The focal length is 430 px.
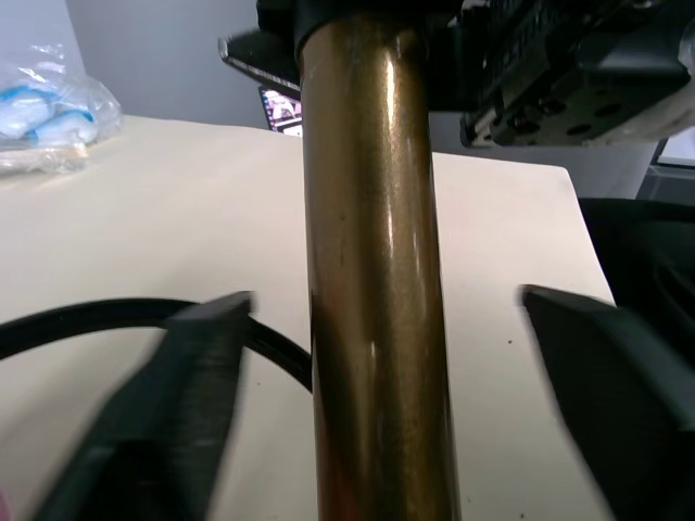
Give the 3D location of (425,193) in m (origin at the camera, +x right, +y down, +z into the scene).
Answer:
(0.016, -0.015, 0.091)

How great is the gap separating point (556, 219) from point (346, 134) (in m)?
0.38

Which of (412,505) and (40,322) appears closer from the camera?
(412,505)

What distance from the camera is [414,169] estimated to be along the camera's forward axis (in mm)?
90

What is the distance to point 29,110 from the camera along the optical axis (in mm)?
485

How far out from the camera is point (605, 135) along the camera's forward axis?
11.4 cm

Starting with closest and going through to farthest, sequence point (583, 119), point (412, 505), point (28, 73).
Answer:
point (412, 505) → point (583, 119) → point (28, 73)

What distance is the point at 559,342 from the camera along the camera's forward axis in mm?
88

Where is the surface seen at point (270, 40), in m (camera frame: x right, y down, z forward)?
(-0.022, -0.062, 0.119)

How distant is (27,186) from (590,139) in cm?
53.0

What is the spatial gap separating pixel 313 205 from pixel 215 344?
36 mm

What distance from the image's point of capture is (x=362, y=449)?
0.08 meters

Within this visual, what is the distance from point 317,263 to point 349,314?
14 millimetres

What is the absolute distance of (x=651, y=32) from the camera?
90 mm

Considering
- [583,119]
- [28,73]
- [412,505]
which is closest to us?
[412,505]

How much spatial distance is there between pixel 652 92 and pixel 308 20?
0.08m

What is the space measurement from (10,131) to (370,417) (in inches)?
23.20

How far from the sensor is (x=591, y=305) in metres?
0.08

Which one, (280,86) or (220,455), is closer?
(220,455)

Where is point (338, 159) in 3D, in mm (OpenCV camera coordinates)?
(-2, -22, 90)

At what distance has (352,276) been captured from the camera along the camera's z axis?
0.09 m

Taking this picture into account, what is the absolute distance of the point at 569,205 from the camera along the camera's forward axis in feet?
1.47
